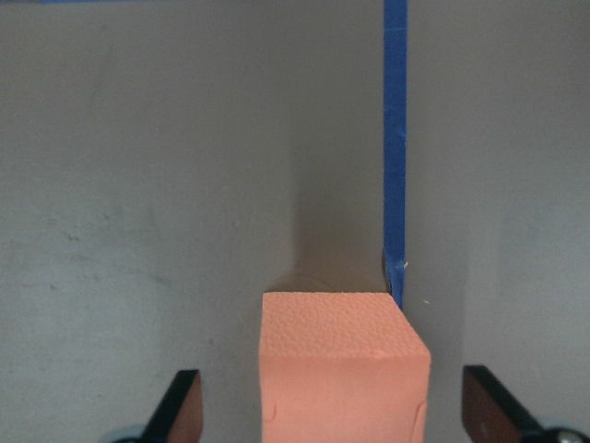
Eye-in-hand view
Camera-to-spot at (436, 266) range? 198 mm.
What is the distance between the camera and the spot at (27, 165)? Its depth is about 183 mm.
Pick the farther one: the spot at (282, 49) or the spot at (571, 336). Looks like the spot at (571, 336).
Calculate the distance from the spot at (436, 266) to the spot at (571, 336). Estimated: 78 mm.
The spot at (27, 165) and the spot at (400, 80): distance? Around 163 mm.
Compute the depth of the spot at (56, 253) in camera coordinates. Roughly 190 mm.
